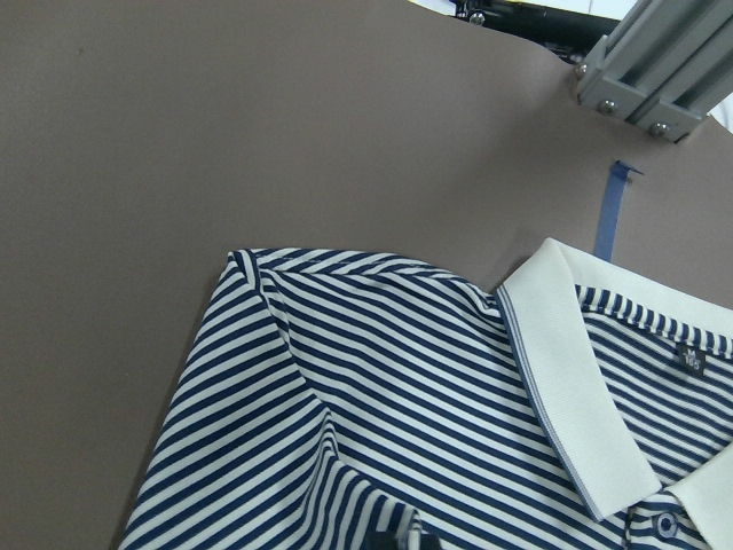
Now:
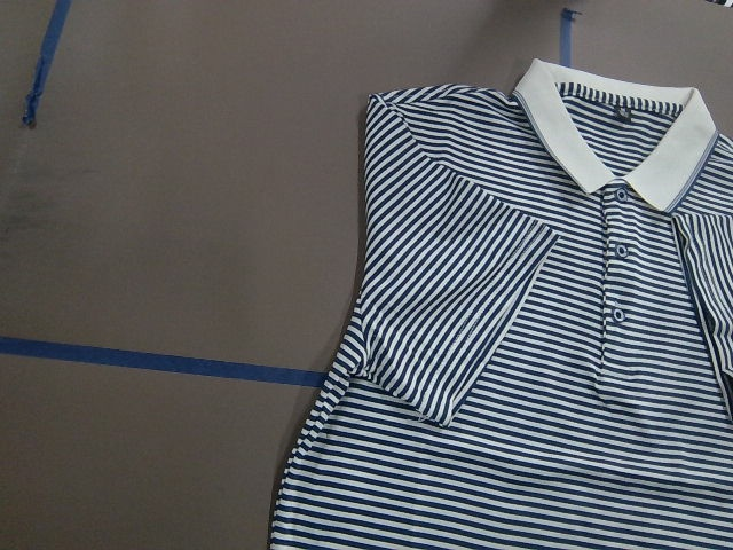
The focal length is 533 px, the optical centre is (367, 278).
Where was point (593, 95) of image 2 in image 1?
[643, 319]
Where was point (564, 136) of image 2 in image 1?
[573, 386]
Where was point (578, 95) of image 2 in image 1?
[616, 315]
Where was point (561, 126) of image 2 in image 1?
[572, 368]
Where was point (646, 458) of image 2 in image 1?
out of view
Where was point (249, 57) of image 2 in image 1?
[51, 150]
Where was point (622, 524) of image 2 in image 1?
out of view
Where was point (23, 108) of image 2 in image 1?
out of view
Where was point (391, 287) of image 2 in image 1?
out of view
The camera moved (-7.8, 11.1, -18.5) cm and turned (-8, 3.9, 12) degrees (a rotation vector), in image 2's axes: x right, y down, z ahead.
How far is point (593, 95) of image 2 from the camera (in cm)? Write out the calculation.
Same point in image 1: (643, 319)
Lens distortion: small
With the camera's turn undone = (643, 319) rotated by (8, -3.9, -12) degrees = (595, 192)
Disparity in y = 192 − 95 = 97 px
Pixels from centre = 192 − 278 = -86 px
Depth = (focal length × move down − pixels from centre × move ahead) / disparity = (533 × 11.1 − (-86) × (-18.5)) / 97 = (5916.3 − 1591) / 97 = 4325.3 / 97 = 44.6 cm
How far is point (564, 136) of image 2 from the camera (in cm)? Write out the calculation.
Same point in image 1: (573, 386)
Lens distortion: small
With the camera's turn undone = (573, 386) rotated by (8, -3.9, -12) degrees = (540, 269)
Disparity in y = 269 − 136 = 133 px
Pixels from centre = 269 − 278 = -9 px
Depth = (focal length × move down − pixels from centre × move ahead) / disparity = (533 × 11.1 − (-9) × (-18.5)) / 133 = (5916.3 − 166.5) / 133 = 5749.8 / 133 = 43.2 cm
